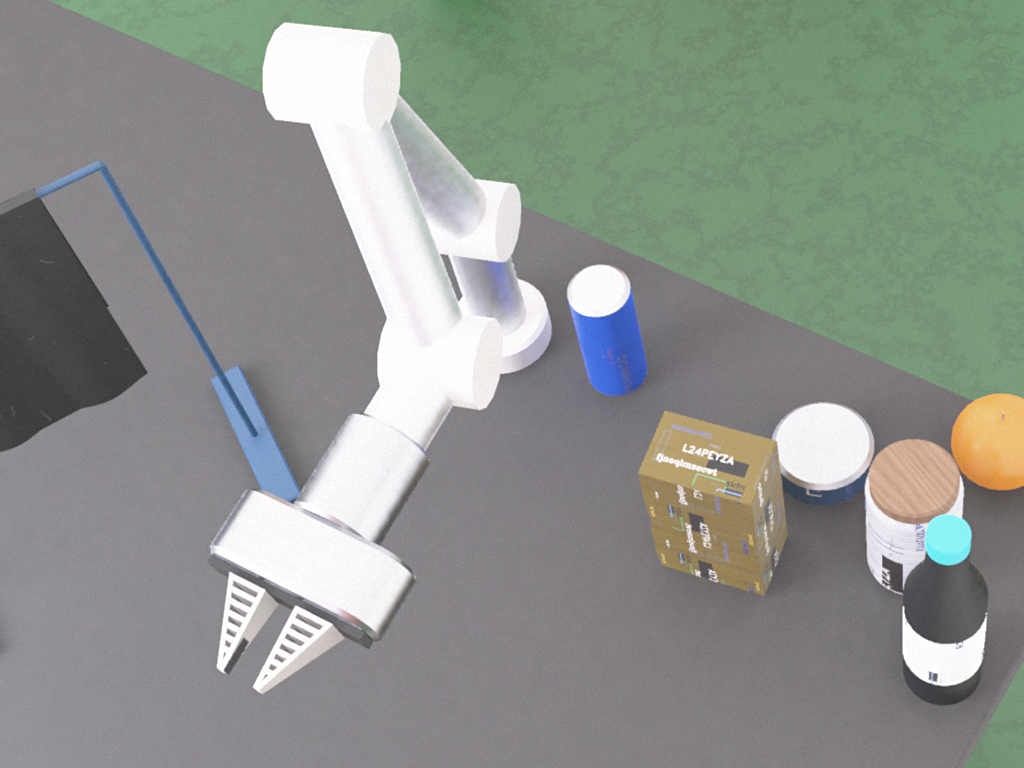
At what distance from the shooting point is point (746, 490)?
1394mm

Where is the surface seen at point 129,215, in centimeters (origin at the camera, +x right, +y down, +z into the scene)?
(-28.8, -12.7, 140.0)

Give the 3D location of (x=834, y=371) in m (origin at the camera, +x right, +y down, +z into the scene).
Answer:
(0.281, -0.011, 1.620)

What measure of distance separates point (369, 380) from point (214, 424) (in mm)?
148

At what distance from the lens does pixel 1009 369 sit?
7.480 feet

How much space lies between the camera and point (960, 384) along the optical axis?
2281 mm

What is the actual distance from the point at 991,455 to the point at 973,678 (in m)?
0.181

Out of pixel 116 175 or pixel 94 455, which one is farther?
pixel 116 175

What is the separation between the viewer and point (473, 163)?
8.541 ft

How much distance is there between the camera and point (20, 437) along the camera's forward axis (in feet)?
4.979

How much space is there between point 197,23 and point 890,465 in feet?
5.720

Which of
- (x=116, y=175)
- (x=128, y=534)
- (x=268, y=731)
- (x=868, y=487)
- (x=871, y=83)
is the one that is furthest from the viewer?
(x=871, y=83)

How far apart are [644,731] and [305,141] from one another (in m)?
0.724

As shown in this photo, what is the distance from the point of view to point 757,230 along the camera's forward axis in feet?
8.062

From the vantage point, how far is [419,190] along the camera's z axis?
1.405 metres

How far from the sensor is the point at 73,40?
200.5 centimetres

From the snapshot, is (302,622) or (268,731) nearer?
(302,622)
